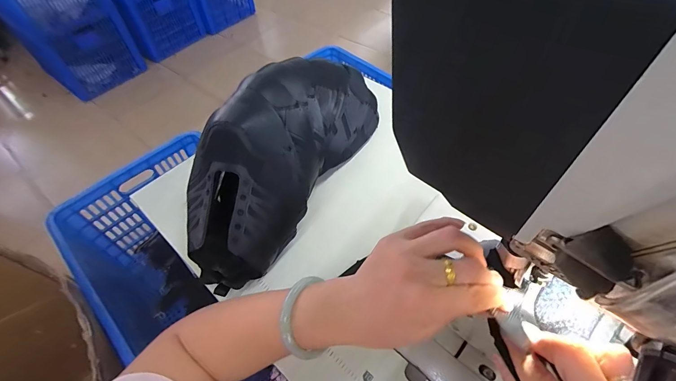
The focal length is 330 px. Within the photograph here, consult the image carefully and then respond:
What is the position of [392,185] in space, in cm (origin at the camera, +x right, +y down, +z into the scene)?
(10.3, -0.9, 61.4)

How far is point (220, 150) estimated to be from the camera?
0.423 meters

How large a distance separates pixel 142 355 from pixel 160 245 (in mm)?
739

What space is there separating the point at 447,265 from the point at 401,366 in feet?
0.771

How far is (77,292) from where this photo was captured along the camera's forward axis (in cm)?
62.0

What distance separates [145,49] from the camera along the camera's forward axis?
6.982 ft

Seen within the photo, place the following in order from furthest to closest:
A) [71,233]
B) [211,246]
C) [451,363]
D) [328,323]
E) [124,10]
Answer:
[124,10]
[71,233]
[211,246]
[451,363]
[328,323]

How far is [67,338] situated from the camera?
1.004 meters

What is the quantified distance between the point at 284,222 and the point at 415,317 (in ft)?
0.879

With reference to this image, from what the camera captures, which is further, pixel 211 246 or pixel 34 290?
pixel 34 290

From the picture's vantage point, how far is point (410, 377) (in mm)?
388

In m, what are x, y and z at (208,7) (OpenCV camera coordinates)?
(-0.934, -1.311, 2.344)

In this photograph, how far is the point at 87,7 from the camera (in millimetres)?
1792

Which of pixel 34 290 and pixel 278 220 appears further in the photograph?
pixel 34 290

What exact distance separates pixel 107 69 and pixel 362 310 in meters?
2.354

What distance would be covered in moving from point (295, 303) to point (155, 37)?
8.109ft

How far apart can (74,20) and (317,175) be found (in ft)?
6.630

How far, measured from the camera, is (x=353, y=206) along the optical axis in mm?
598

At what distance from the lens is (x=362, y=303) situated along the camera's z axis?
24.2cm

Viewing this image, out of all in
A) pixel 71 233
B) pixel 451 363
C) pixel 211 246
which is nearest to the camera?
pixel 451 363

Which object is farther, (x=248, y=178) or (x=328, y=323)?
(x=248, y=178)

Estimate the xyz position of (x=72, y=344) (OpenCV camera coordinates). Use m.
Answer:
(-0.840, 0.488, 1.032)

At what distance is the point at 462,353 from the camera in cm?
38.7
